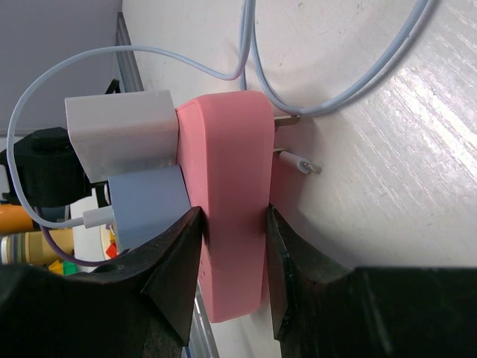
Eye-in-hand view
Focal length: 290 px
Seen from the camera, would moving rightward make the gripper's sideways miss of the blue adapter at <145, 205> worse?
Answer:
yes
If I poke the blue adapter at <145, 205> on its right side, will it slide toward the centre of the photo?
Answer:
no
